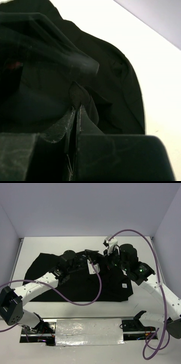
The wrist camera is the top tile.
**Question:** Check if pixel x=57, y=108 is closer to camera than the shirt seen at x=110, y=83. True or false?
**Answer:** true

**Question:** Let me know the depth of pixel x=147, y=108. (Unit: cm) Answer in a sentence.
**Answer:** From where the picture was taken, pixel x=147, y=108 is about 46.6cm away.

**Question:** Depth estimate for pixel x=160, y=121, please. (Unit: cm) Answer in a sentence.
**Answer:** Along the camera's viewing axis, pixel x=160, y=121 is 45.7cm out.

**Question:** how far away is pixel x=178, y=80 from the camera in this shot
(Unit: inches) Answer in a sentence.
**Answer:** Relative to the camera, pixel x=178, y=80 sits at a depth of 20.0in.

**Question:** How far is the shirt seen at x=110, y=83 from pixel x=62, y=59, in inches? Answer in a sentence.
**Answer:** The distance from the shirt seen at x=110, y=83 to pixel x=62, y=59 is 13.8in.

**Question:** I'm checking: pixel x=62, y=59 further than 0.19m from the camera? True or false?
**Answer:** false

